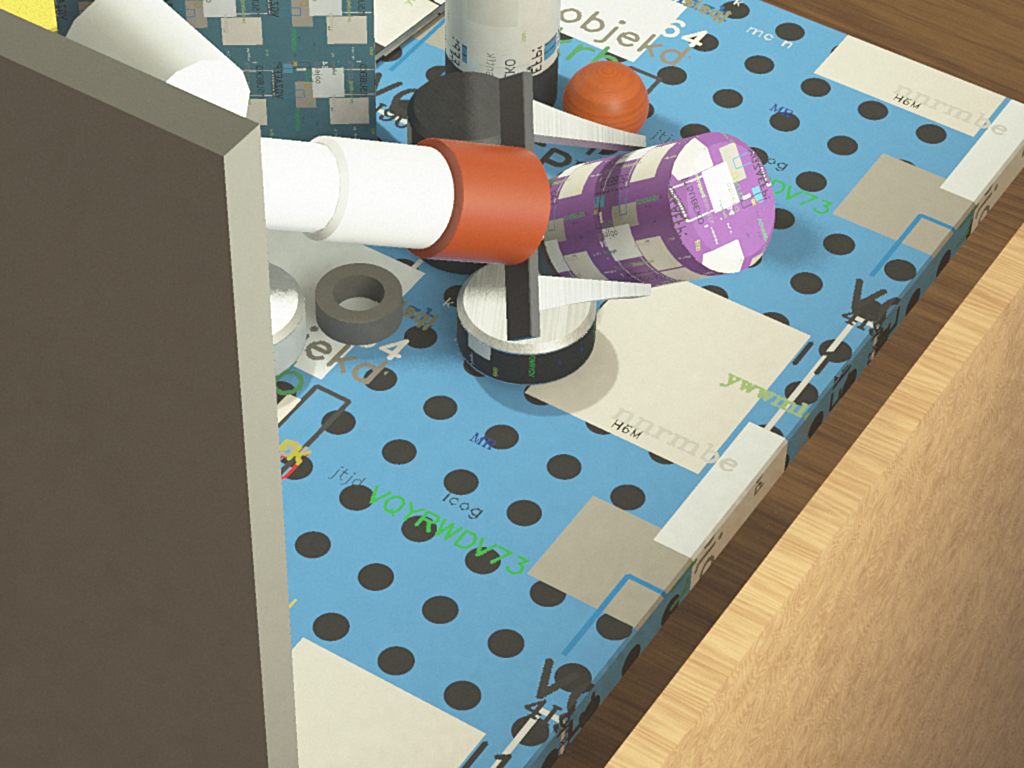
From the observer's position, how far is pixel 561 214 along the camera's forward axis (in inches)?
55.27

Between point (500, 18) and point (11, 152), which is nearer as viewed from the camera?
point (11, 152)

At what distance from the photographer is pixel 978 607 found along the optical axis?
1.665 m

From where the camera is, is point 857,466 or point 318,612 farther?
point 318,612

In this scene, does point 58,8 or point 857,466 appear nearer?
point 857,466

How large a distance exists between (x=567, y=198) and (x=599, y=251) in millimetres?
36

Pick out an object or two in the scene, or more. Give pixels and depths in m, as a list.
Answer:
- jar [660, 214]: 1.343 m

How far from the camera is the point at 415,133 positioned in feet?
5.483

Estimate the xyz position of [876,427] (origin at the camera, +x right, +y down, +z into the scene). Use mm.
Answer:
(178, 21, 1350)

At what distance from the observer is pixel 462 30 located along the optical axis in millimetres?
1792

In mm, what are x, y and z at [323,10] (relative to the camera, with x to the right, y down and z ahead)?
(-116, -231, 1704)

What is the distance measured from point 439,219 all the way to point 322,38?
0.452 meters

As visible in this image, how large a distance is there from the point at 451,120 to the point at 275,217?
0.433 meters

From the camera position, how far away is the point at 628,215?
4.468 ft

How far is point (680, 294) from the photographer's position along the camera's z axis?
1727 millimetres

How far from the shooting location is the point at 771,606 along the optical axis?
1.269 metres

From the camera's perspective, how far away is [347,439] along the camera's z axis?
5.361ft

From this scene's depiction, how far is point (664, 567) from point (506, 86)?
0.338m
